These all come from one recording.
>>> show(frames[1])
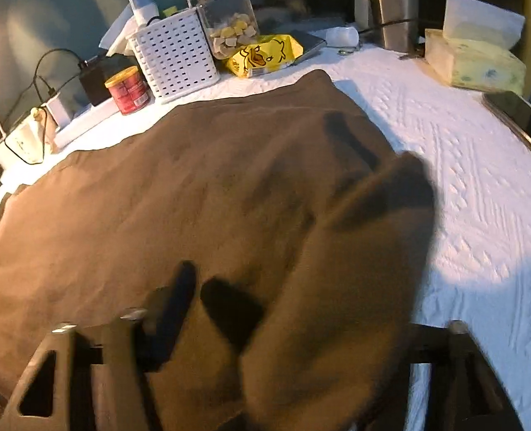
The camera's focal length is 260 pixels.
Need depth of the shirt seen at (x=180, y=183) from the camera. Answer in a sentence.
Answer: From the lens, the shirt seen at (x=180, y=183) is about 0.180 meters away.
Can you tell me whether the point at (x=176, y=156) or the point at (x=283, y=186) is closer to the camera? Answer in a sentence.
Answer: Comparing the point at (x=176, y=156) and the point at (x=283, y=186), the smaller distance from the camera belongs to the point at (x=283, y=186).
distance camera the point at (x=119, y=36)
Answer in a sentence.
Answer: From the viewpoint of this photo, the point at (x=119, y=36) is 0.262 meters away.
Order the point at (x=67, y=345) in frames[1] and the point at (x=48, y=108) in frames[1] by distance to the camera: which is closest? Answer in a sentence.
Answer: Out of the point at (x=67, y=345) in frames[1] and the point at (x=48, y=108) in frames[1], closest to the camera is the point at (x=67, y=345) in frames[1].
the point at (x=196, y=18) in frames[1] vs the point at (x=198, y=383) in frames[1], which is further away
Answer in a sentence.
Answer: Out of the point at (x=196, y=18) in frames[1] and the point at (x=198, y=383) in frames[1], the one further from the camera is the point at (x=196, y=18) in frames[1].
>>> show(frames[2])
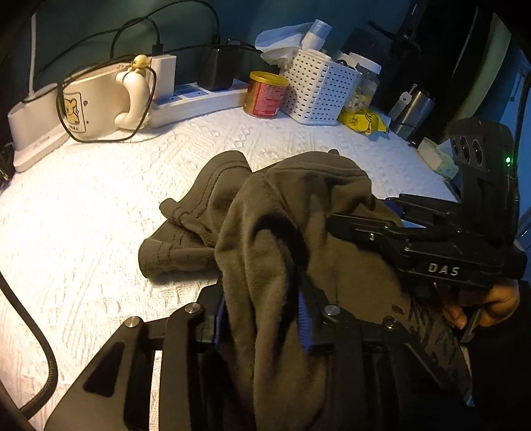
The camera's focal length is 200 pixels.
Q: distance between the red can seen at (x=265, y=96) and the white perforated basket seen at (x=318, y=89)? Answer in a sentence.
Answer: The vector from the red can seen at (x=265, y=96) to the white perforated basket seen at (x=318, y=89) has a length of 0.077 meters.
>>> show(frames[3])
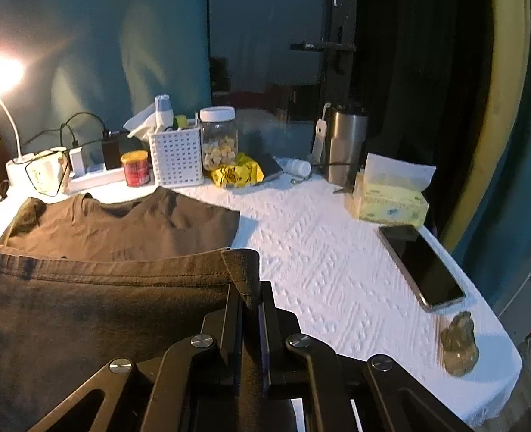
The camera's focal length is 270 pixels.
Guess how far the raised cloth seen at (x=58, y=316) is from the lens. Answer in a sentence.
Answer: The raised cloth seen at (x=58, y=316) is at a depth of 0.119 meters.
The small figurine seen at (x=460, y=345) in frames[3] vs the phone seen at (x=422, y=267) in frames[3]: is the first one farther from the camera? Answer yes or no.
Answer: no
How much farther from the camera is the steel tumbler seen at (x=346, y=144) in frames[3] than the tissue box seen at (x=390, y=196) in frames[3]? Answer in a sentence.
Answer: Behind the tissue box seen at (x=390, y=196) in frames[3], at a greater camera distance, sits the steel tumbler seen at (x=346, y=144) in frames[3], by 0.087 meters.
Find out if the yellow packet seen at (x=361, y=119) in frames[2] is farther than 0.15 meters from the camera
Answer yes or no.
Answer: yes
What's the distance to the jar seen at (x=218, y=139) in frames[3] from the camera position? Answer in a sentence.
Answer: Along the camera's viewing axis, the jar seen at (x=218, y=139) in frames[3] is 0.463 meters out.
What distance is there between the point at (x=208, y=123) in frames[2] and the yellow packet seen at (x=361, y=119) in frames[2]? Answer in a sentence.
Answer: As the crow flies, the point at (x=208, y=123) in frames[2] to the yellow packet seen at (x=361, y=119) in frames[2] is 0.267 meters.
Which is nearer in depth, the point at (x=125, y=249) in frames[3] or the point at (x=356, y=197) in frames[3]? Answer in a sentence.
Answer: Weighing the point at (x=125, y=249) in frames[3] against the point at (x=356, y=197) in frames[3] for camera distance, the nearer is the point at (x=125, y=249) in frames[3].
